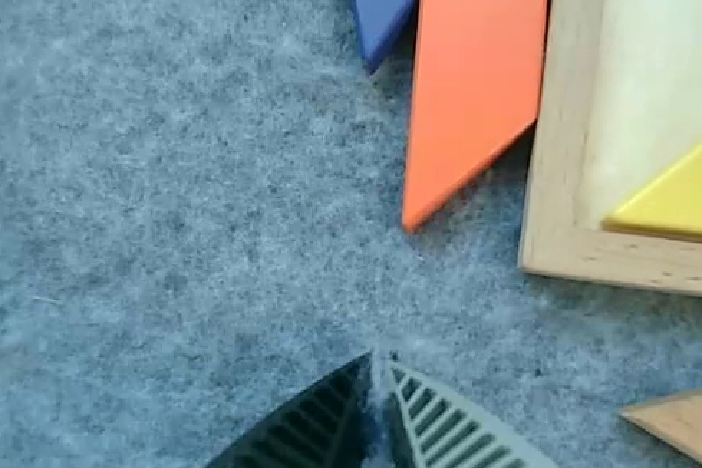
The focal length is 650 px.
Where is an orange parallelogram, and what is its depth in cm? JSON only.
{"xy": [483, 6], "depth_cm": 12.4}
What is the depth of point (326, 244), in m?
0.133
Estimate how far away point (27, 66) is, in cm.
13.8
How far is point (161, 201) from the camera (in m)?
0.135
